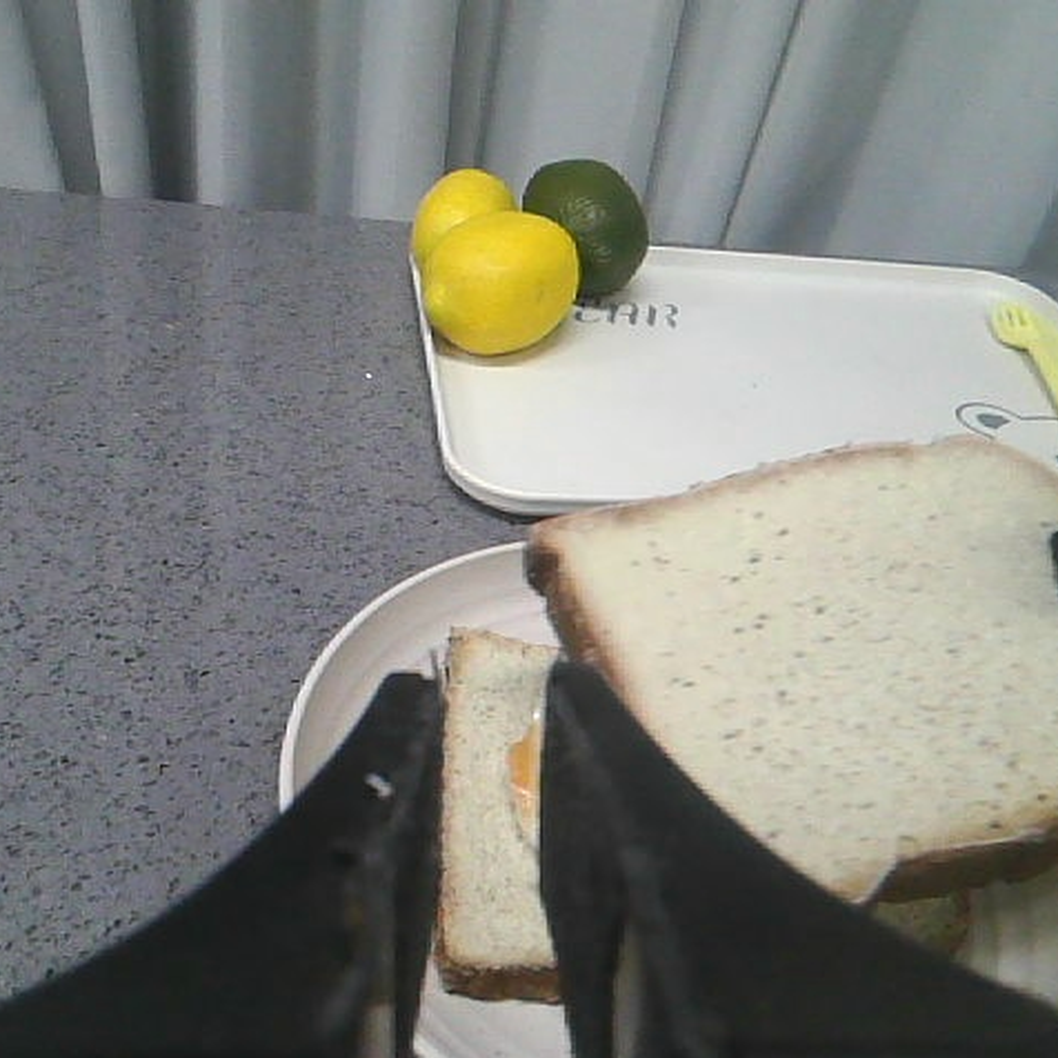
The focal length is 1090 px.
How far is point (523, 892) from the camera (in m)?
0.26
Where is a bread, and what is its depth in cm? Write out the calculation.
Position in the image: (839, 632)
Edge pixels: (826, 454), (931, 893)
Size in the image = √((931 − 826)² + (893 − 454)²) = 451 px
Real size ≈ 10.3 cm
Depth = focal length × real size ÷ size in the image = 1090 × 10.3 ÷ 451 = 24.9 cm
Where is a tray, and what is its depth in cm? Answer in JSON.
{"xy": [732, 361], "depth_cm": 54.3}
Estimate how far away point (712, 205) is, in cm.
68.6
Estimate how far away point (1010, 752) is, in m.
0.22
